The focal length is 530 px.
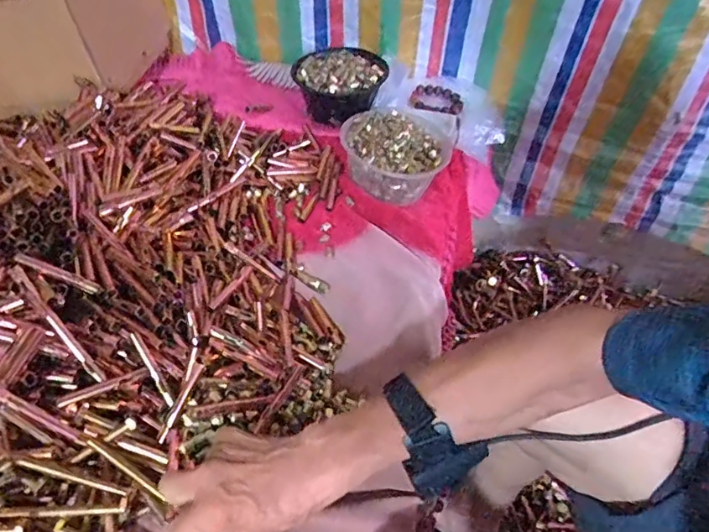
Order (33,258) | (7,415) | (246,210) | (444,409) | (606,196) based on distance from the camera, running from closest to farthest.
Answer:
(444,409) < (7,415) < (33,258) < (246,210) < (606,196)

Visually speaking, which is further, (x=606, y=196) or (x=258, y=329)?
(x=606, y=196)

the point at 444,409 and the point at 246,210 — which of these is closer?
the point at 444,409

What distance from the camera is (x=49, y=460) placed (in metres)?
0.44

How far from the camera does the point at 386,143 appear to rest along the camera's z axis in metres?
0.76

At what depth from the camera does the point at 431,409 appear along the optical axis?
39.8 cm

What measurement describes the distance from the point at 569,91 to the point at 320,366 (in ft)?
2.35

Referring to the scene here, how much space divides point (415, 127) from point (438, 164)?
105 mm

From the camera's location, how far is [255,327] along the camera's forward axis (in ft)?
1.83

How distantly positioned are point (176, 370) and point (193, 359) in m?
0.03

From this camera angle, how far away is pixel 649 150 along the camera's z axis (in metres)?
1.02

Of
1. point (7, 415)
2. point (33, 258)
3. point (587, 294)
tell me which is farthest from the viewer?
point (587, 294)

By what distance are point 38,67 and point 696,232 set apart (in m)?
1.23

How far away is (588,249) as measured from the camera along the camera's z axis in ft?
4.43

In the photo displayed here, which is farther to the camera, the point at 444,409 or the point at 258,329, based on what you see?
the point at 258,329

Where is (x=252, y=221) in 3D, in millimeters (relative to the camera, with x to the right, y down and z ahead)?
(-147, -65, 751)

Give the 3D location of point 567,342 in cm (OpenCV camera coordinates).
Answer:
(15.3, 5.5, 38.7)

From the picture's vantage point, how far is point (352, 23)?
0.98 m

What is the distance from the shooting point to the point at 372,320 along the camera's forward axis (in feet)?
2.13

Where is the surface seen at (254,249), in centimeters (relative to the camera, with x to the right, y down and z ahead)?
(-13.6, -2.2, 70.8)

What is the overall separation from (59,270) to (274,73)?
1.981 feet

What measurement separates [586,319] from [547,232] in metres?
0.95

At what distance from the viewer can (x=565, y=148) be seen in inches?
42.82
